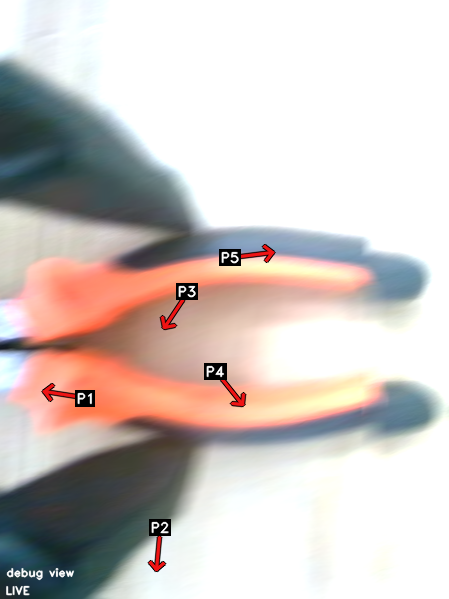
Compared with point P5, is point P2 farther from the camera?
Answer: yes
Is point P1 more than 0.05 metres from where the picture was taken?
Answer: yes
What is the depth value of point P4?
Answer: 0.091 metres
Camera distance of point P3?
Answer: 0.107 metres
